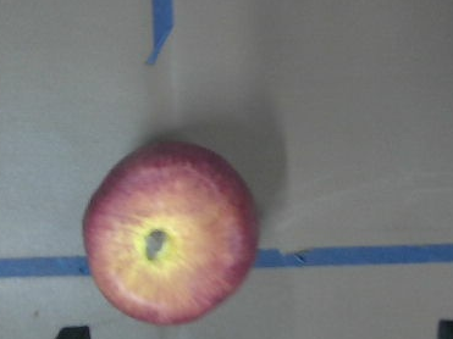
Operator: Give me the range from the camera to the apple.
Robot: Approximately 8.9 inches
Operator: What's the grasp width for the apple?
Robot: Approximately 2.9 inches
